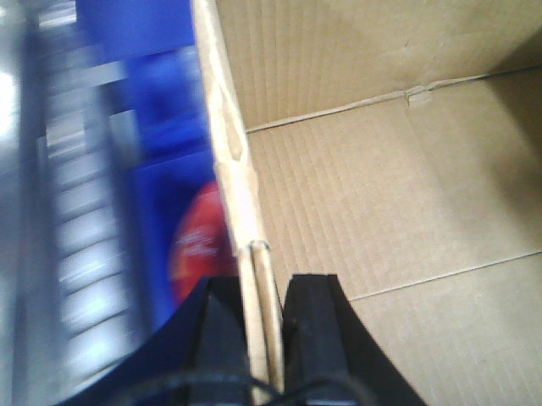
[request] Please tell me the depth of the spot at x=458, y=378 as seen from the camera. Report lengths in m. Format: JSON
[reply] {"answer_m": 0.271}
[request] Please tell me the depth of the spot at x=399, y=151 as seen from the camera. Report lengths in m. Format: JSON
[reply] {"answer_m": 0.329}
[request] Please tell me the depth of the spot at x=275, y=232 as seen from the camera. Report lengths in m. Format: JSON
[reply] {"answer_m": 0.307}
[request] Please tell me the depth of the spot at x=235, y=333 as seen from the camera. Report lengths in m. Format: JSON
[reply] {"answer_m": 0.089}
[request] Please tell me the depth of the spot at x=511, y=19 as seen from the camera. Report lengths in m. Format: JSON
[reply] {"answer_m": 0.288}
[request] Please tell me the depth of the spot at x=519, y=299 as seen from the camera. Report lengths in m. Format: JSON
[reply] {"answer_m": 0.291}
